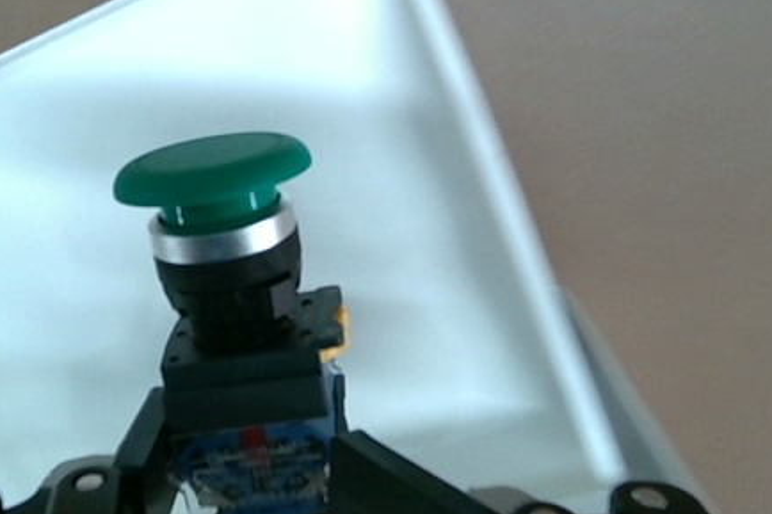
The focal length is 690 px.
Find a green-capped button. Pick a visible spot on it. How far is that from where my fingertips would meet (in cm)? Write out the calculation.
Where the fingertips would meet: at (268, 431), depth ≈ 16.4 cm
Green-capped button: at (209, 185), depth ≈ 13.7 cm
Forward = object depth − fingertip depth = 13.7 − 16.4 = -2.7 cm
Right of the fingertips ≈ -1.0 cm
Down from the fingertips ≈ -5.9 cm
Total distance = √(forward² + right² + down²) = √((-2.7)² + (-1.0)² + (-5.9)²) = 6.6 cm
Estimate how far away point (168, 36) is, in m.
0.260
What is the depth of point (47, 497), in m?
0.120
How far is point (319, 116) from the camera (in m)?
0.268
